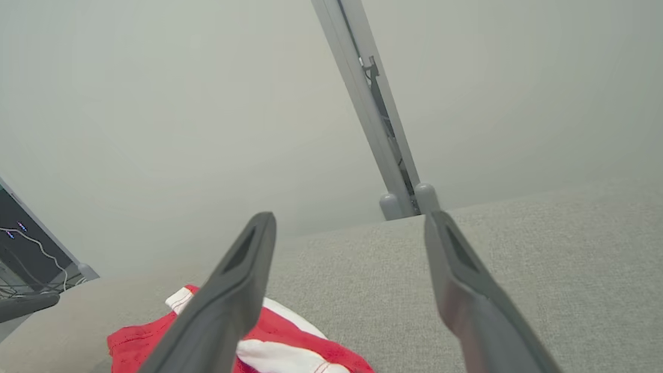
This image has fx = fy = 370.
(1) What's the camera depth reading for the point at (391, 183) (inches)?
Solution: 28.5
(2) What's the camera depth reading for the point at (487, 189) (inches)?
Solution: 27.1
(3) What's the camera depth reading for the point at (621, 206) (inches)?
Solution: 13.2
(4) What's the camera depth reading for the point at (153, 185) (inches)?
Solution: 33.8
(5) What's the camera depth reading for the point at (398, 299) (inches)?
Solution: 13.1
